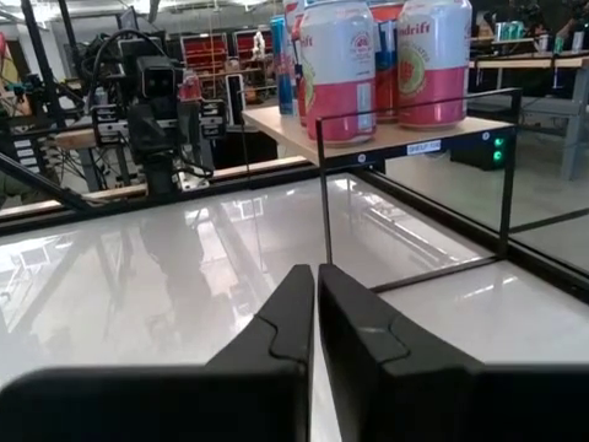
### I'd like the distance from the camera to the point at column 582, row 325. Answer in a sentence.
The distance between the lens and the point at column 582, row 325 is 33.8 centimetres.

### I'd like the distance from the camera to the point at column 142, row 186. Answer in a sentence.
The distance between the lens and the point at column 142, row 186 is 75.4 centimetres.

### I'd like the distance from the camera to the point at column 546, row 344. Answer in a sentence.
The distance between the lens and the point at column 546, row 344 is 32.2 centimetres.

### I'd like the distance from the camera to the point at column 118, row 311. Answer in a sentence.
The distance between the lens and the point at column 118, row 311 is 41.1 centimetres.

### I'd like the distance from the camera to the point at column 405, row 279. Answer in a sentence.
The distance between the lens and the point at column 405, row 279 is 42.1 centimetres.

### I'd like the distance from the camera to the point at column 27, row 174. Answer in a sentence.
The distance between the lens and the point at column 27, row 174 is 64.6 centimetres.

